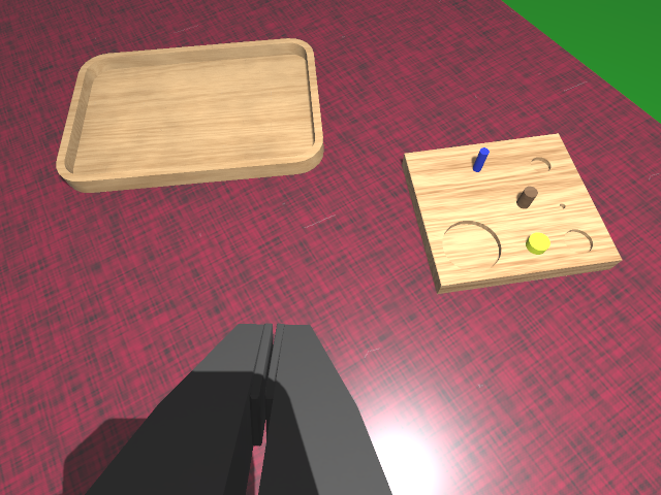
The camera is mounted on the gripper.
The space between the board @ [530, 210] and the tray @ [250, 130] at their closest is 72 mm.
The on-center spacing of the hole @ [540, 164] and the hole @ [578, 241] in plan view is 75 mm.
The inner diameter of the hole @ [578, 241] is 21 mm.
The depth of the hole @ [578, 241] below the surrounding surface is 4 mm.
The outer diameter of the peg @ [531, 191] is 10 mm.
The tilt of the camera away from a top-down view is 27 degrees.
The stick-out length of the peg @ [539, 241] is 7 mm.
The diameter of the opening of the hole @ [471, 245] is 45 mm.
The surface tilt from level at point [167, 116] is 0 degrees.
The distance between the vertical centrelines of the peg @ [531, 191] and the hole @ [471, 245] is 60 mm.
